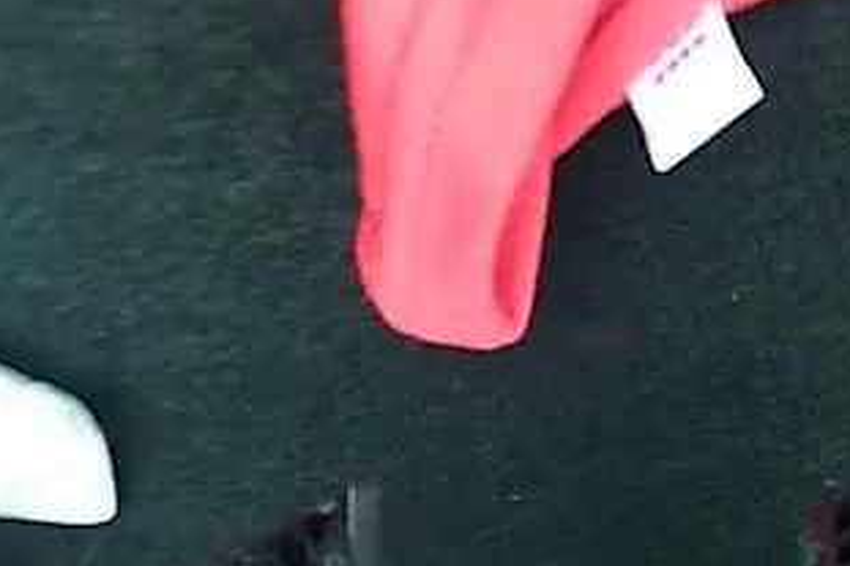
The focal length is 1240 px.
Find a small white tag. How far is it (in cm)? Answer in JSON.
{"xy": [690, 86], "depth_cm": 16.6}
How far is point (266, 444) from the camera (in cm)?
20.0
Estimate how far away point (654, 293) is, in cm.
19.1
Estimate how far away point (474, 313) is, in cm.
17.8
